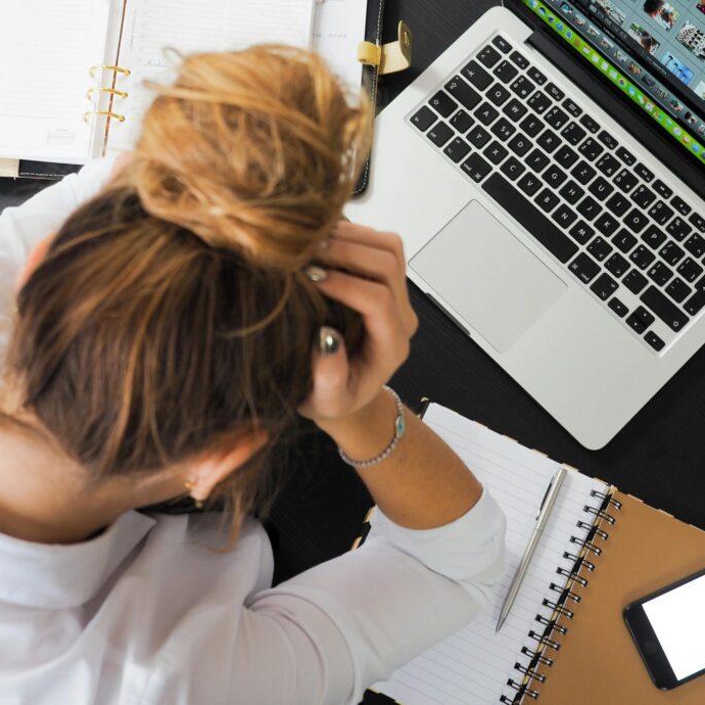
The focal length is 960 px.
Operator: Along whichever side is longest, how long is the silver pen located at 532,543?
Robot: around 13.6 cm
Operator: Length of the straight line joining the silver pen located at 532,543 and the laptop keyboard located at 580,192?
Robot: around 27.9 cm
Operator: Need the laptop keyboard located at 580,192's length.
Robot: around 27.2 cm
